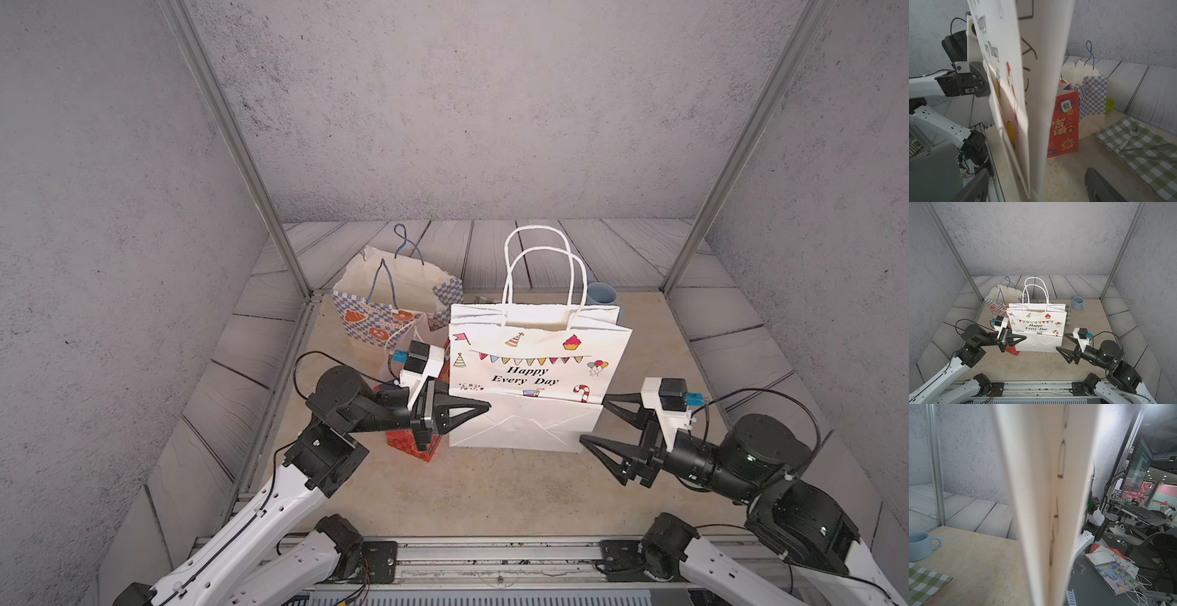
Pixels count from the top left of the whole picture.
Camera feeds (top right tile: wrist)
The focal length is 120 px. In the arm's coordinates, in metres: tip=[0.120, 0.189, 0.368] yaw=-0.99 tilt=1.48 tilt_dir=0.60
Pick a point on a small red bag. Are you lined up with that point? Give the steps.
Small red bag: at (1065, 122)
Spot straight below the gripper: (1039, 170)
Error right in the image ≈ 0.061 m
Error up in the image ≈ 0.284 m
Image right, in the arm's axes = (cos(yaw), sin(yaw)) = (cos(-0.99), sin(-0.99)) = (0.549, -0.836)
Image up, in the arm's axes = (-sin(yaw), cos(yaw)) = (0.836, 0.549)
Move = error right · image right + error up · image up = 0.061 · (0.549, -0.836) + 0.284 · (0.836, 0.549) = (0.271, 0.105) m
New position = tip + move = (0.120, 0.189) + (0.271, 0.105) = (0.391, 0.294) m
Length of the move = √(0.271² + 0.105²) = 0.291 m
Lined up (within 0.02 m)? 0.291 ≥ 0.02, so no
